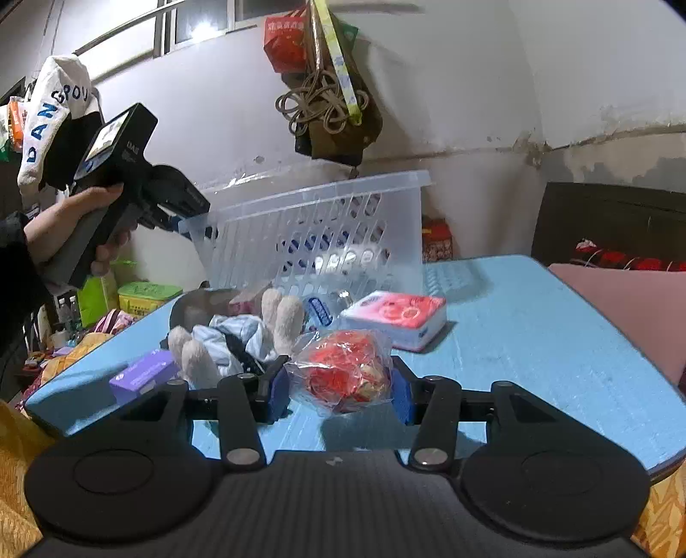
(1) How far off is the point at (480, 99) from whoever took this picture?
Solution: 105.1cm
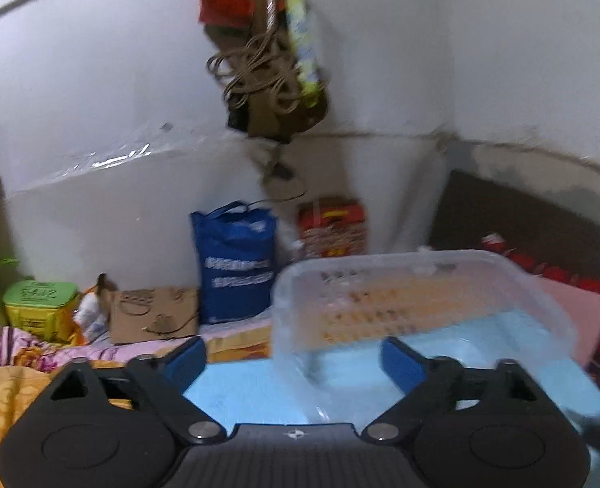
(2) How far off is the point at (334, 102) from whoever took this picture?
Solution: 99.8cm
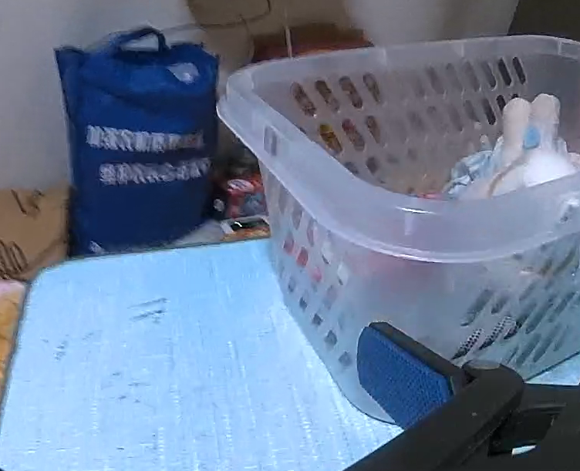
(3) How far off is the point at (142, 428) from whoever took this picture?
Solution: 26.1cm
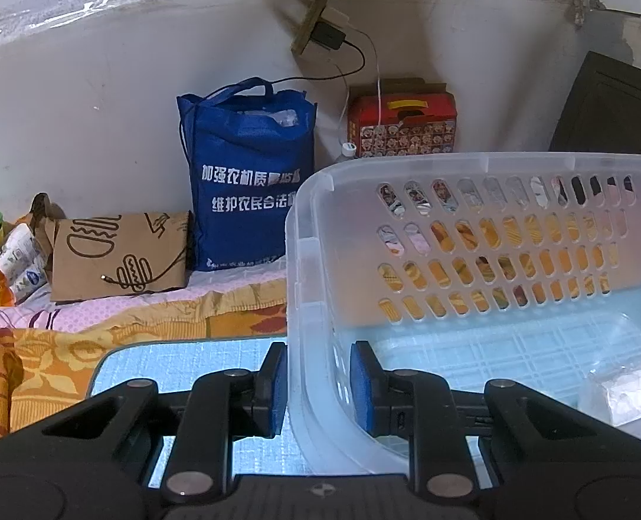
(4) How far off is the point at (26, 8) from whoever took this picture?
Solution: 60.9cm
